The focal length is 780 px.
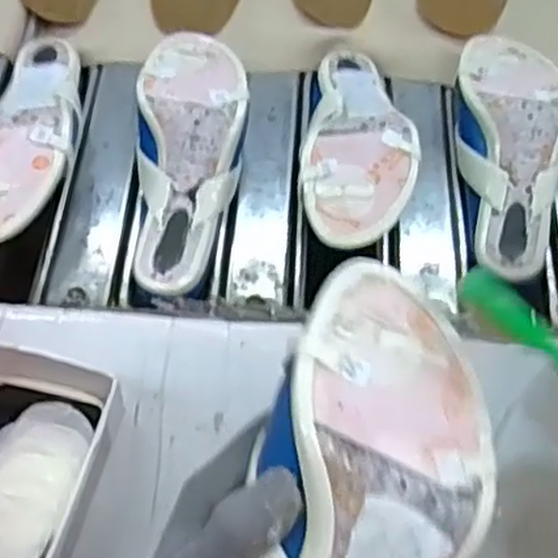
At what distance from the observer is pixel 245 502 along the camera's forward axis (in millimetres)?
298

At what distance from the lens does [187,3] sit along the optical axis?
0.746 meters

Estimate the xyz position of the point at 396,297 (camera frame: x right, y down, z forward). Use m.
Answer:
(0.052, 0.008, 0.345)

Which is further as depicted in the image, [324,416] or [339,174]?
[339,174]

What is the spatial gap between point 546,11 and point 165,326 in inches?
20.13

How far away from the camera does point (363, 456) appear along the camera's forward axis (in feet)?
0.972

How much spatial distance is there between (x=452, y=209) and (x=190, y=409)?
278 millimetres

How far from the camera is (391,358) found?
32.4cm

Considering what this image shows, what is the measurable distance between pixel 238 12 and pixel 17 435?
46.5cm

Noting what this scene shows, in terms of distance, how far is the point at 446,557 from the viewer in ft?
0.964

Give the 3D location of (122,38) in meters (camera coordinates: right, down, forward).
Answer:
(-0.147, -0.225, 0.718)

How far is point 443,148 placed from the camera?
0.677 m

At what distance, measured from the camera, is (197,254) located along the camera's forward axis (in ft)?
1.922

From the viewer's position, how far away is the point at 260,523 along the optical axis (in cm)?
29.2

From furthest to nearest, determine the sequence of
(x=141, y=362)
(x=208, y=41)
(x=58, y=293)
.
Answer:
(x=208, y=41) → (x=58, y=293) → (x=141, y=362)

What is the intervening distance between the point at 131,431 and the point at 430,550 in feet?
0.846

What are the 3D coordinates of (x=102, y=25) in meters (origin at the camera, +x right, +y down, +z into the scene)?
(-0.168, -0.241, 0.728)

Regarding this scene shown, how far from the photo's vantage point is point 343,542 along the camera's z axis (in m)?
0.292

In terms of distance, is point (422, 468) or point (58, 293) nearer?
point (422, 468)

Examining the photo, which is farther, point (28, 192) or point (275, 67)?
point (275, 67)

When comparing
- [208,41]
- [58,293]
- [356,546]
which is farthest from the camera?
[208,41]

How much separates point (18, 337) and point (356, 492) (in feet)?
1.025

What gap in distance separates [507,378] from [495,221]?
0.169 metres
